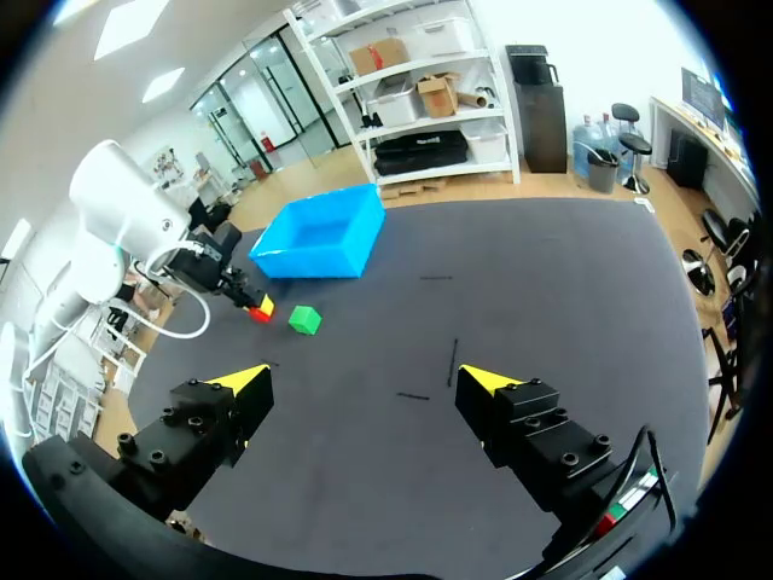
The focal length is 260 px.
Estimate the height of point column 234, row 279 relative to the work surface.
It's 11 cm up.
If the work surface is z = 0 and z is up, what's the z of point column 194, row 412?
Its height is 22 cm.
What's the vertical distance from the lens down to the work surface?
The camera is at 27 cm.
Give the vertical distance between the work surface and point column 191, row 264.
It's 17 cm up.
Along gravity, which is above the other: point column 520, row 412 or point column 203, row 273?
Point column 520, row 412 is higher.
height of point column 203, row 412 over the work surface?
Its height is 22 cm.
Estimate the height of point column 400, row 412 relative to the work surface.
It's 0 cm up.
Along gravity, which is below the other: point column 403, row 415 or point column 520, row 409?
It's point column 403, row 415.
